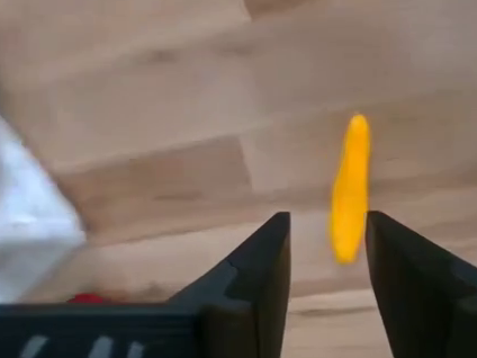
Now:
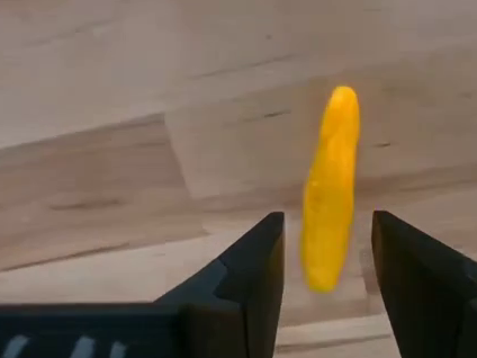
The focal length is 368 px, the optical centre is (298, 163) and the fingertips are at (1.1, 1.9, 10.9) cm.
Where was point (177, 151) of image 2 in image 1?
[245, 160]
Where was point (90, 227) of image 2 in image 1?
[182, 213]
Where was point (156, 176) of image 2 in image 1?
[230, 176]
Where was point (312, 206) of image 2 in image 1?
[337, 200]
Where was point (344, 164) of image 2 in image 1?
[360, 171]
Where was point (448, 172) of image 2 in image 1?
[438, 177]
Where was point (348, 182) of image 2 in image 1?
[362, 184]
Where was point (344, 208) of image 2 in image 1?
[360, 202]
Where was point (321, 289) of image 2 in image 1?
[344, 261]
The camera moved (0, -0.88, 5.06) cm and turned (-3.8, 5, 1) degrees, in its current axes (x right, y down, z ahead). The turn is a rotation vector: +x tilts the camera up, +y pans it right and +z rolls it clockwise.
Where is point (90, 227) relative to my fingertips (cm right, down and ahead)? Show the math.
In image 1: (182, 213)
Lens distortion: small
With the camera's turn undone = (182, 213) rotated by (3.8, -5, -1) degrees = (147, 192)
Shift in x = 147 - 90 = 57 px
Pixels from centre = 147 - 298 = -151 px
Depth = (focal length × move right - pixels from centre × move ahead) / shift = (368 × 0 - (-151) × 5.06) / 57 = (0 - (-764.06)) / 57 = 764.06 / 57 = 13.4 cm
Right of the camera = (x - centre x) × depth / focal length = (90 - 298) × 13.4 / 368 = -7.6 cm
Down from the camera = (y - centre y) × depth / focal length = (227 - 163) × 13.4 / 368 = 2.3 cm
From the fingertips = (right, down, depth) - fingertips = (-7.6, 2.3, 13.4) - (1.1, 1.9, 10.9) = (-8.7, 0.4, 2.5) cm
If I closed now, would that point be between the fingertips? no
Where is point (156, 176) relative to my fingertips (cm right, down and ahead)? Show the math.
In image 1: (230, 176)
Lens distortion: small
With the camera's turn undone = (230, 176) rotated by (3.8, -5, -1) degrees = (196, 153)
Shift in x = 196 - 156 = 40 px
Pixels from centre = 196 - 298 = -102 px
Depth = (focal length × move right - pixels from centre × move ahead) / shift = (368 × 0 - (-102) × 5.06) / 40 = (0 - (-516.12)) / 40 = 516.12 / 40 = 12.9 cm
Right of the camera = (x - centre x) × depth / focal length = (156 - 298) × 12.9 / 368 = -5.0 cm
Down from the camera = (y - centre y) × depth / focal length = (176 - 163) × 12.9 / 368 = 0.5 cm
From the fingertips = (right, down, depth) - fingertips = (-5.0, 0.5, 12.9) - (1.1, 1.9, 10.9) = (-6.1, -1.4, 2.0) cm
If I closed now, would that point be between the fingertips? no
